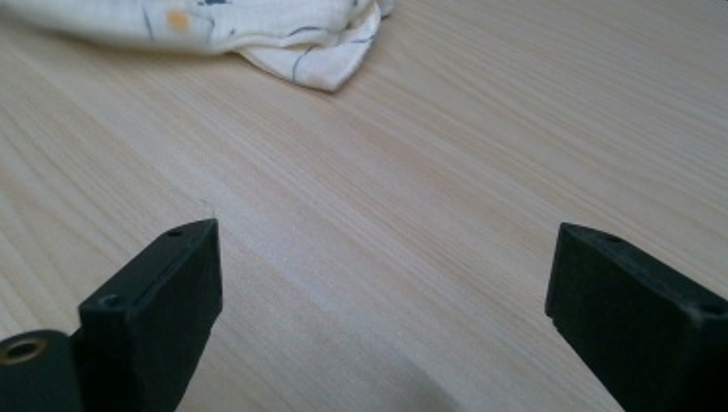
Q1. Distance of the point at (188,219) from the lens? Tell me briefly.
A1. About 5.6 inches.

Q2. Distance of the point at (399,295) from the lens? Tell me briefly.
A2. About 5.6 inches.

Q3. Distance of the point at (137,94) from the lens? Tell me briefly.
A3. About 6.8 inches.

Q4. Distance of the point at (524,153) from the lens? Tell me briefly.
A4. About 8.0 inches.

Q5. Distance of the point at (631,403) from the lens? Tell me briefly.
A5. About 3.0 inches.

